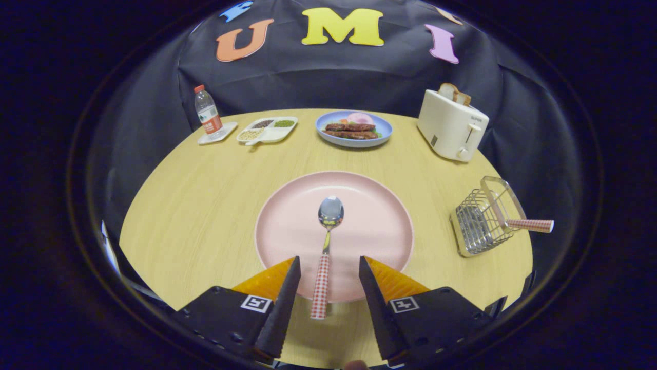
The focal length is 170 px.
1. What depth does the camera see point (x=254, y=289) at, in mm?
79 mm.
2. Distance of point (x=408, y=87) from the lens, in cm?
53.1 cm.
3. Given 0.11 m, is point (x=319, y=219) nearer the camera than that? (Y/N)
N.
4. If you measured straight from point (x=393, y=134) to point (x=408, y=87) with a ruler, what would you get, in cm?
37.8 cm.
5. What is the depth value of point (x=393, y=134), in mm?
430 mm.
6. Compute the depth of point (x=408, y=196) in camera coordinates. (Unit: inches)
10.6 in.
